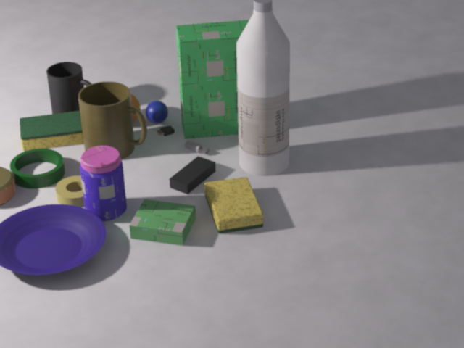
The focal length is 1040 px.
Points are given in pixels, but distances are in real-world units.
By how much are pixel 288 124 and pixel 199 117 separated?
0.628ft

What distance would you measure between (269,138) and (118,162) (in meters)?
0.267

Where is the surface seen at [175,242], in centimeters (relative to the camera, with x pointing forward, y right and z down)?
(164.5, -8.9, 10.8)

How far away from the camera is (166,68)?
2146 mm

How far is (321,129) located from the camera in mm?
1931

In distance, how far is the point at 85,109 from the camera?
5.934 feet

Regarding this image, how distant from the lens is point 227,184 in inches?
68.50

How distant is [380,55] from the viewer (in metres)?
2.173

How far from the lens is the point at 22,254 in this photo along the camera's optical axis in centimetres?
163.1

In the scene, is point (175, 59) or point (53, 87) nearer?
point (53, 87)

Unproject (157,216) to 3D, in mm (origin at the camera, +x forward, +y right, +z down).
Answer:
(1667, -119, 68)

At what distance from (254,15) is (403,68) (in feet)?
1.787

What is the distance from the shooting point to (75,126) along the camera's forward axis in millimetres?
1901

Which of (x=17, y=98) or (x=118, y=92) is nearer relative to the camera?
(x=118, y=92)

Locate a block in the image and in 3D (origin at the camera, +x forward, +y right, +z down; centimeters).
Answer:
(192, 175), at (177.9, -6.7, 0.2)

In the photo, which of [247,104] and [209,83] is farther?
[209,83]

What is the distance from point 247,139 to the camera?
5.830 ft

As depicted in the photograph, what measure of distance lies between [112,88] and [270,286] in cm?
52.6
